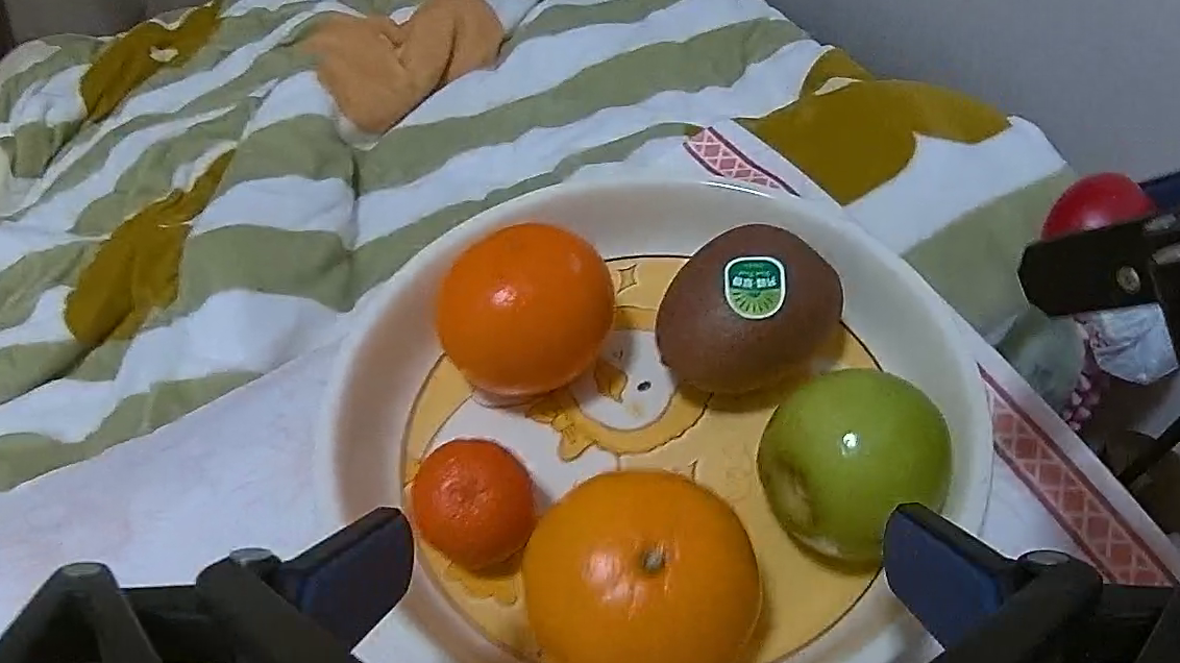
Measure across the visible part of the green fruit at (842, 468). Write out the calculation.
Real span ≈ 5.1 cm
Edge pixels: (781, 521), (927, 397)
Span in pixels = √((927 - 781)² + (521 - 397)²) = 192 px
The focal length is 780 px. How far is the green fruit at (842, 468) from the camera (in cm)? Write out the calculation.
Distance = focal length × real span / span in pixels = 780 × 5.1 / 192 = 20.7 cm
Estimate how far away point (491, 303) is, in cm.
23.4
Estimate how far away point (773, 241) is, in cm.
24.4
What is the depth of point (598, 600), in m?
0.170
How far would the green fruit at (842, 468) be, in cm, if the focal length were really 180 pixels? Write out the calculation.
Distance = focal length × real span / span in pixels = 180 × 5.1 / 192 = 4.8 cm
